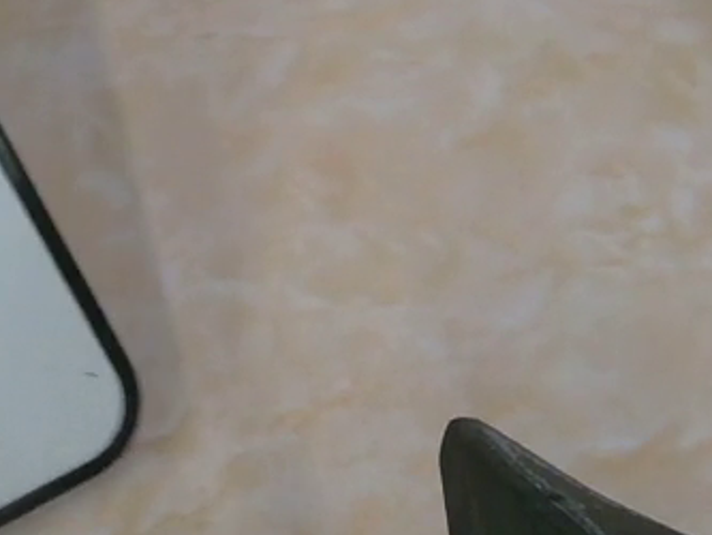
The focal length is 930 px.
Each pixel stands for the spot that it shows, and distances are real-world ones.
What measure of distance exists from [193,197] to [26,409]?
120 millimetres

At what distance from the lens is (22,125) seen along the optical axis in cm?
36.6

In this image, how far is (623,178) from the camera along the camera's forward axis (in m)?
0.344

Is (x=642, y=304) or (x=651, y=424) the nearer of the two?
(x=651, y=424)

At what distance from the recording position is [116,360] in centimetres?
25.6

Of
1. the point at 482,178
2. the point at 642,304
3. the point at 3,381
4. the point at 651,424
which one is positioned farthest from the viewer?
the point at 482,178

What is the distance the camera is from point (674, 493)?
0.287 metres

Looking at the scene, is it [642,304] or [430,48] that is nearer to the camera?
[642,304]

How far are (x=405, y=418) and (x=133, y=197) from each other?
0.437ft

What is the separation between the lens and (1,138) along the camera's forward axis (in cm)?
24.0

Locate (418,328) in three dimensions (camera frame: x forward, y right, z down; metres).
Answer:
(0.316, 0.019, 0.021)

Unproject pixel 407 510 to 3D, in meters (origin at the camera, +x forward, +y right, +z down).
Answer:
(0.285, 0.015, 0.074)

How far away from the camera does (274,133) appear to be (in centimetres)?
35.9

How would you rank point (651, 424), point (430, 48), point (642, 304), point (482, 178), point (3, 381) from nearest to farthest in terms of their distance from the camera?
point (3, 381)
point (651, 424)
point (642, 304)
point (482, 178)
point (430, 48)

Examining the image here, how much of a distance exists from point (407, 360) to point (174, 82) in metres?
0.153

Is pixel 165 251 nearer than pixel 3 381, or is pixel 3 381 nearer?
pixel 3 381

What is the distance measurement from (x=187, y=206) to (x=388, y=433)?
11.5 cm

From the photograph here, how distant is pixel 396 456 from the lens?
0.294 metres

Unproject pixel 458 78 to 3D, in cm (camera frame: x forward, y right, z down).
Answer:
(36.8, 3.8, -7.3)

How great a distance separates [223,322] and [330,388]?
4.5cm

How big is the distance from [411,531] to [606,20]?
0.217 metres

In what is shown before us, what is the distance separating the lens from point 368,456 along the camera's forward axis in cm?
29.4

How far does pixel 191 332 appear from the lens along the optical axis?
317 millimetres
